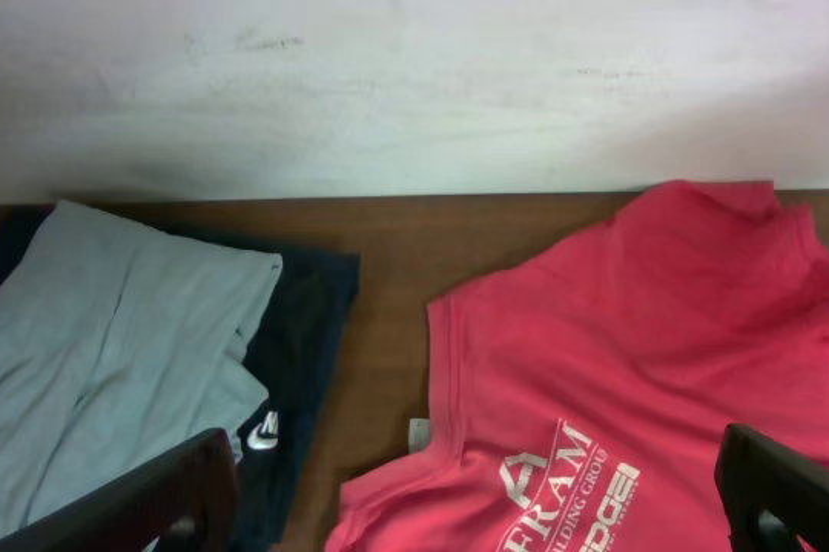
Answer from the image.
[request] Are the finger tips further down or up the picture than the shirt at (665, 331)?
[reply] down
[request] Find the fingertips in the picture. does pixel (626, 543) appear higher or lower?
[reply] lower
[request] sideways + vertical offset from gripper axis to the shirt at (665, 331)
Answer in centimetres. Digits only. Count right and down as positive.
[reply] 15, 14
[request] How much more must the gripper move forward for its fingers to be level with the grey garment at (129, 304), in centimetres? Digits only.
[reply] 19
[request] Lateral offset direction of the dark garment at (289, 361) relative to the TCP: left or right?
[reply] left
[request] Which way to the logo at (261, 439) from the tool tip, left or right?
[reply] left
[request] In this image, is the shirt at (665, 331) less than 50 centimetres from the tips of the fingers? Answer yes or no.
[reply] yes
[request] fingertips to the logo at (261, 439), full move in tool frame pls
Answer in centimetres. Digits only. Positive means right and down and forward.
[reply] -14, 16, 17
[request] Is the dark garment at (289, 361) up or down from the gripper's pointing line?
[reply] down
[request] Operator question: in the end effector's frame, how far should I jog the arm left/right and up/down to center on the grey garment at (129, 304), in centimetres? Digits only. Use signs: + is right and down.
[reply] -22, 8
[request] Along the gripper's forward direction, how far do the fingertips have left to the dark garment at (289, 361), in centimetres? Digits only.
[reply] 21
